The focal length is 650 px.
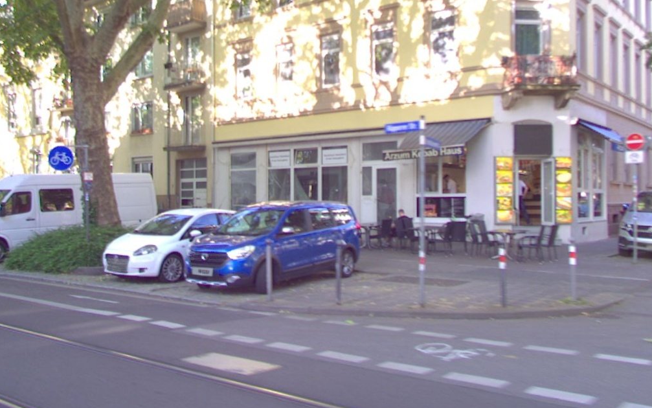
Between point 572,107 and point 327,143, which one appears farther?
point 327,143

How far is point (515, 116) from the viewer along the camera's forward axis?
71.5 feet

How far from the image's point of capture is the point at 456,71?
73.4 feet

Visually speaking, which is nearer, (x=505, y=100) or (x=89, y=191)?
(x=89, y=191)

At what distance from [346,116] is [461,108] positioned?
4654mm

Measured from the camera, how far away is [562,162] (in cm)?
2196

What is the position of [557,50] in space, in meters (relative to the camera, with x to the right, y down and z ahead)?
(7.60, -4.94, 22.07)

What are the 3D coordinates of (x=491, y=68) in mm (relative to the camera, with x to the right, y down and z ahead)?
(5362, -4315, 21672)

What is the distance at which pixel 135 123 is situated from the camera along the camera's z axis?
3320 cm

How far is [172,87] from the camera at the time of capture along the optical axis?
30.4 metres

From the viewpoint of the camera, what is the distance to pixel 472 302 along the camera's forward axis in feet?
36.7

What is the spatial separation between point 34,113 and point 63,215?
21.9m

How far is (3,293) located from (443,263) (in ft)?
35.5

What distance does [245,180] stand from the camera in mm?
28260

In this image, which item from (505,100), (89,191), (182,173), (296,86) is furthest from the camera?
(182,173)

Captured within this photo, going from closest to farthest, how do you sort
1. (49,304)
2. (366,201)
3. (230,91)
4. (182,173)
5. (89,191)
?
(49,304) < (89,191) < (366,201) < (230,91) < (182,173)

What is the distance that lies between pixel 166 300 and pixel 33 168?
31517 mm

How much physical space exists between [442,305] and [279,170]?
17.0m

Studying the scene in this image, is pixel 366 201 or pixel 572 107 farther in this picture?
pixel 366 201

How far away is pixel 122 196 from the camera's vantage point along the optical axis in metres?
20.2

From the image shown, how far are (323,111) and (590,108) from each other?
9738mm

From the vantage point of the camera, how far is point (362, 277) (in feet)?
49.2

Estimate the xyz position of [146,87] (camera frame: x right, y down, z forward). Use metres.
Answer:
(-9.20, -5.79, 32.22)
